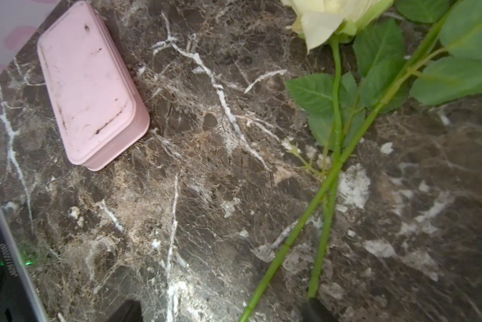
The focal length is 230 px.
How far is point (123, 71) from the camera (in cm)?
24.2
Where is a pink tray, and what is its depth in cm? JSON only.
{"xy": [100, 112], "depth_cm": 22.4}
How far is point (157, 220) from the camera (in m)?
0.21
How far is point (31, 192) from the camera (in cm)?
27.4
